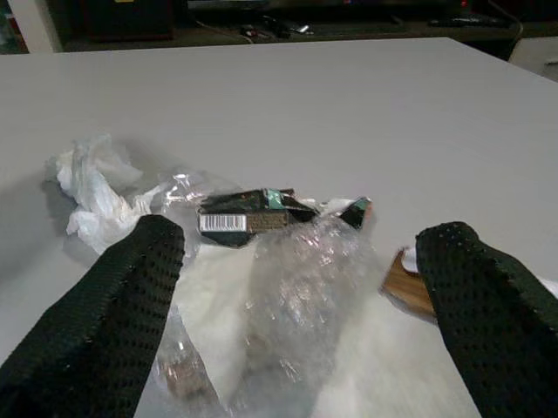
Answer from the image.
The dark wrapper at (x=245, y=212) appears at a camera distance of 21.5 cm.
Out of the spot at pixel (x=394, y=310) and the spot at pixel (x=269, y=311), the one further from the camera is the spot at pixel (x=394, y=310).
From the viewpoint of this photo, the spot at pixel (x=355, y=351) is 17.5 cm away.
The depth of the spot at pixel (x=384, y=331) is 18.5 cm.
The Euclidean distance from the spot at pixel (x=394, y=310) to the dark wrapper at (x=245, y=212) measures 10.2 cm.
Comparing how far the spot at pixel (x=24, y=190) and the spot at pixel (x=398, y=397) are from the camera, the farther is the spot at pixel (x=24, y=190).
